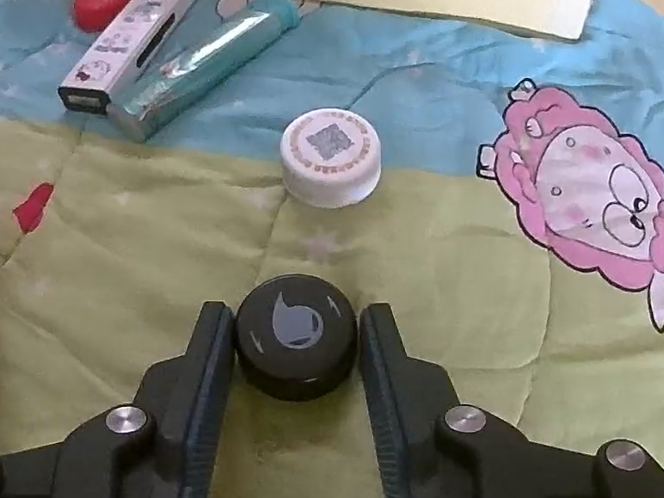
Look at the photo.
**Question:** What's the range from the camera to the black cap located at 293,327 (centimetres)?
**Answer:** Roughly 11.9 centimetres.

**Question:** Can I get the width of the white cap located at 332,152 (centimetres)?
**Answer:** Roughly 2.8 centimetres.

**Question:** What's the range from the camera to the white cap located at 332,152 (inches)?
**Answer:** Roughly 6.0 inches.

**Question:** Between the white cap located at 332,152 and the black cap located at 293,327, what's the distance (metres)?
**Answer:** Roughly 0.054 metres.

